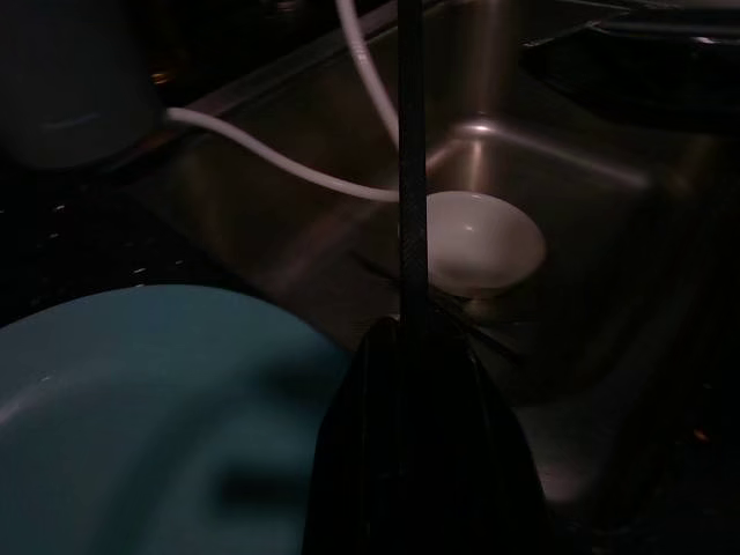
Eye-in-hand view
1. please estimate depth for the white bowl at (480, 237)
52.5 centimetres
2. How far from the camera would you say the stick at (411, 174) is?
10.3 centimetres
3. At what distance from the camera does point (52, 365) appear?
18.7 centimetres
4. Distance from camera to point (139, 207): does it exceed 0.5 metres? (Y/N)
N
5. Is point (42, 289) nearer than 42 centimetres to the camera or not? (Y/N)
Y
